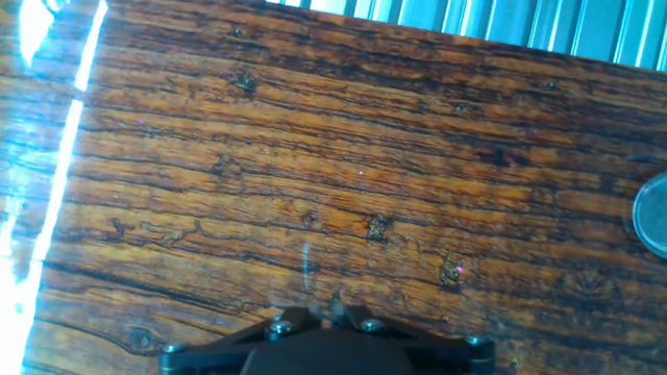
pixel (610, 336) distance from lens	42.8 cm
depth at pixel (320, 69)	42.4 cm
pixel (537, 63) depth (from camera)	42.3 cm
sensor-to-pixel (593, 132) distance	42.5 cm
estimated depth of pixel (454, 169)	42.6 cm
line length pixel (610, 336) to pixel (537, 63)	25.6 cm
